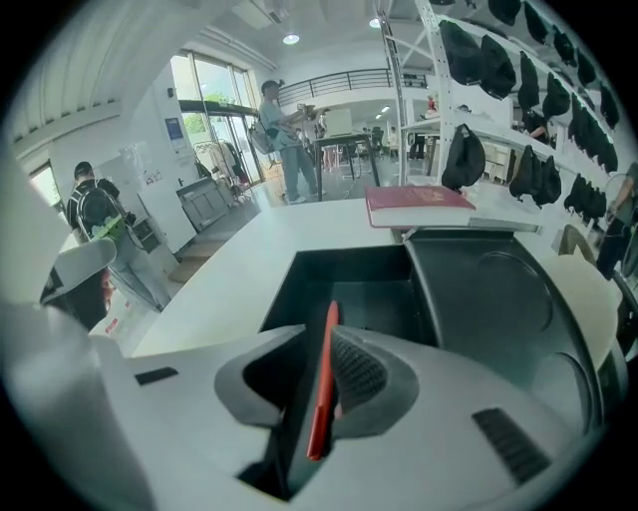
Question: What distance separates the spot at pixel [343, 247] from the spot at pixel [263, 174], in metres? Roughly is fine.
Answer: about 5.44 m

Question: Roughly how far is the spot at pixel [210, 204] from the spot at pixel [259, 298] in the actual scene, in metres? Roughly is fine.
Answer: about 2.87 m

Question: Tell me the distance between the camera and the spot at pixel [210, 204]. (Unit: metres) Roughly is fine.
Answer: about 2.25 m

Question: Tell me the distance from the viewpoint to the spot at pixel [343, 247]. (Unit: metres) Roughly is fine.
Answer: about 0.26 m

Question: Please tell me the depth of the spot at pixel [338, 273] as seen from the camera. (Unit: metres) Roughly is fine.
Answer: about 0.18 m

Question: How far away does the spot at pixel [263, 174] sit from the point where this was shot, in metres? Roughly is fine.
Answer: about 4.62 m

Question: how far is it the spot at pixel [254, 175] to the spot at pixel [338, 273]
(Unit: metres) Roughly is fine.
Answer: about 5.29 m

